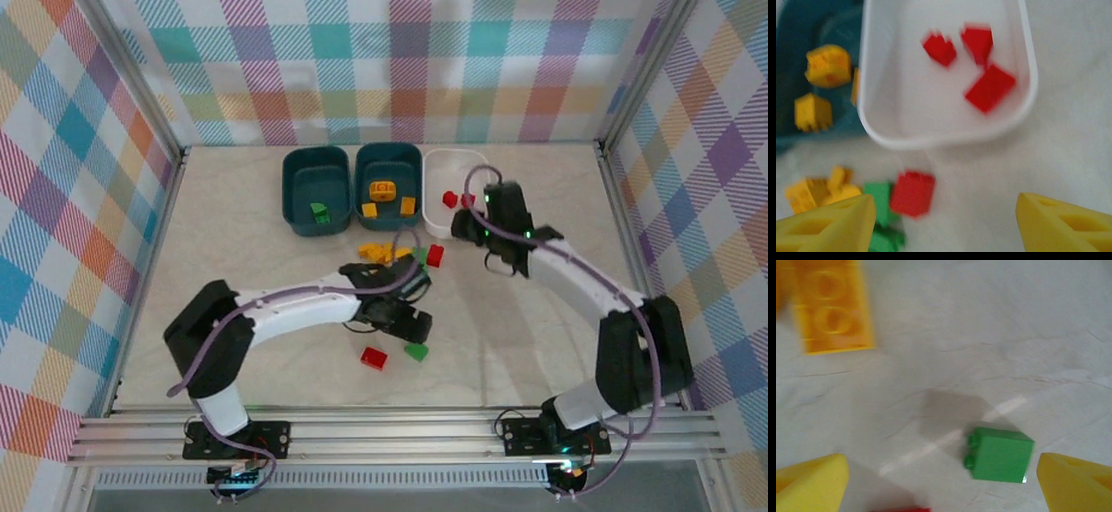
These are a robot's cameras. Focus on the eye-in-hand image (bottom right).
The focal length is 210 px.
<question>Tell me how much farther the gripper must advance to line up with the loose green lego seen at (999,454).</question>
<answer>Around 3.5 cm.</answer>
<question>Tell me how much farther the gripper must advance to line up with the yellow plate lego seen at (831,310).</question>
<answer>Around 3.9 cm.</answer>
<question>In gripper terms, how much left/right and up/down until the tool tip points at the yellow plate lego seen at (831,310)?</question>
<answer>5.5 cm to the left, 6.2 cm up.</answer>
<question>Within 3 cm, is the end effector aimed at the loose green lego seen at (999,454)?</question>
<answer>No.</answer>
